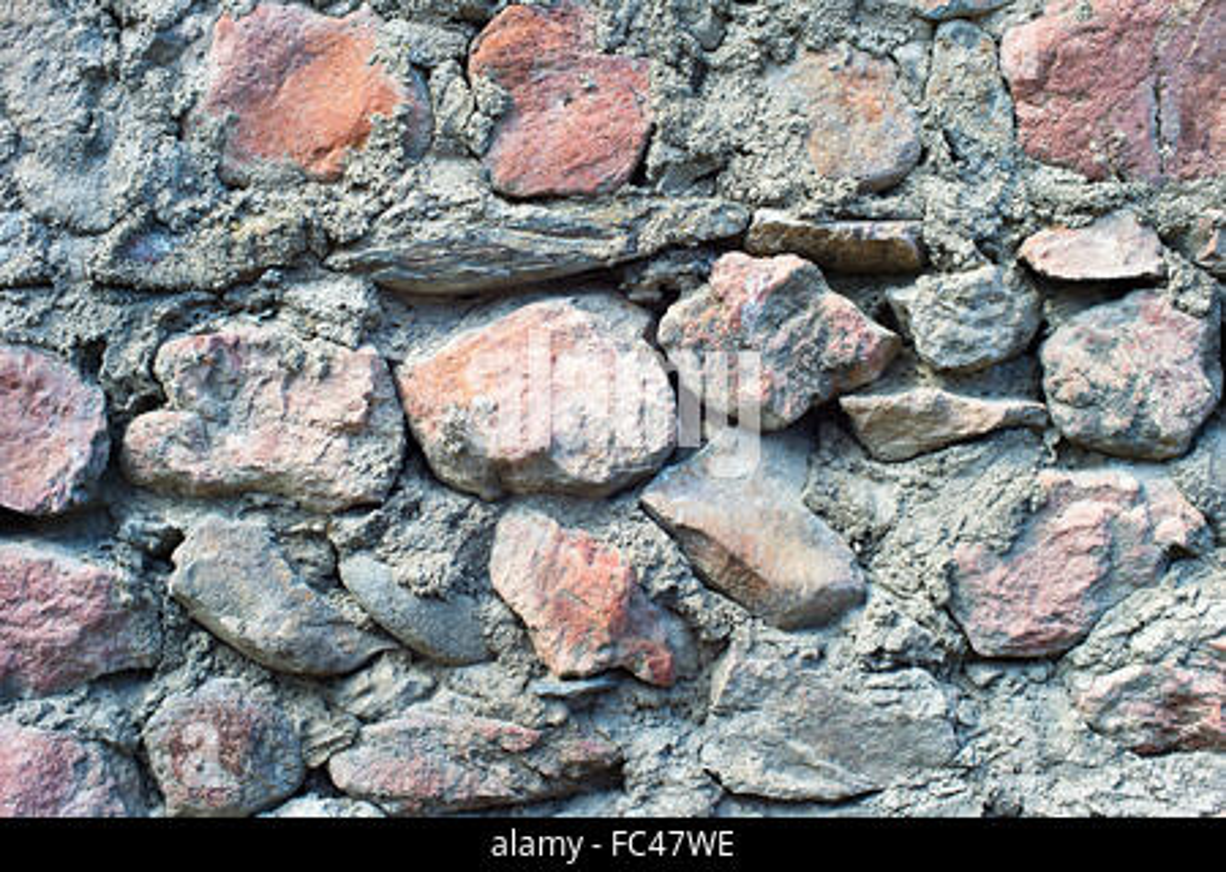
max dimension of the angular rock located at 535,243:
1 ft
